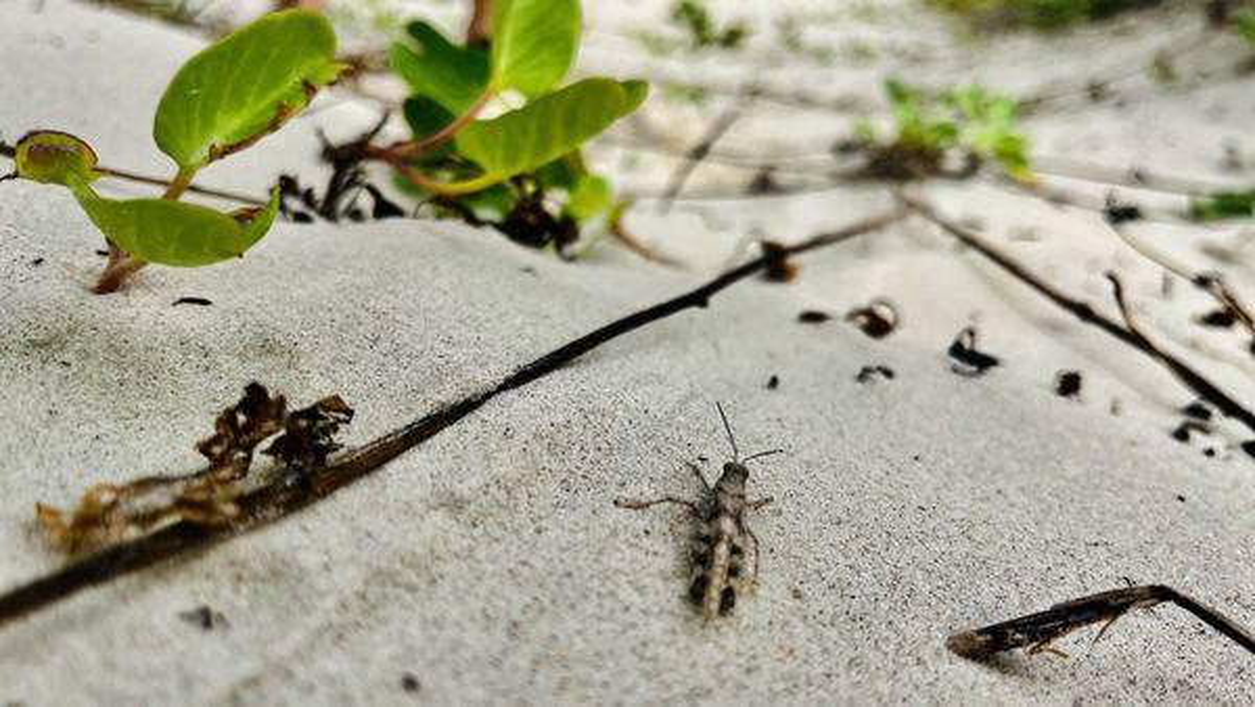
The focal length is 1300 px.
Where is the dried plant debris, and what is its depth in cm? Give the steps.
Position in the image: (208, 484)
Opposite edges: (57, 542), (346, 404)
Size in the image = √((346 − 57)² + (542 − 404)²) = 320 px
Real size ≈ 5.2 cm
Depth = focal length × real size / size in the image = 1300 × 5.2 / 320 = 21.1 cm
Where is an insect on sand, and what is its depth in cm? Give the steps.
Position in the image: (718, 532)
Opposite edges: (716, 616), (722, 406)
Size in the image = √((722 − 716)² + (616 − 406)²) = 210 px
Real size ≈ 3.6 cm
Depth = focal length × real size / size in the image = 1300 × 3.6 / 210 = 22.3 cm
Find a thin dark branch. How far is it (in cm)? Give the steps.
Position in the image: (697, 155)
Opposite edges: (657, 208), (739, 101)
Size in the image = √((739 − 657)² + (208 − 101)²) = 135 px
Real size ≈ 5.7 cm
Depth = focal length × real size / size in the image = 1300 × 5.7 / 135 = 54.9 cm
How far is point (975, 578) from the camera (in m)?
0.24
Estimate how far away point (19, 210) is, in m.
0.28
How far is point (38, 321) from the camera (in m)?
0.25
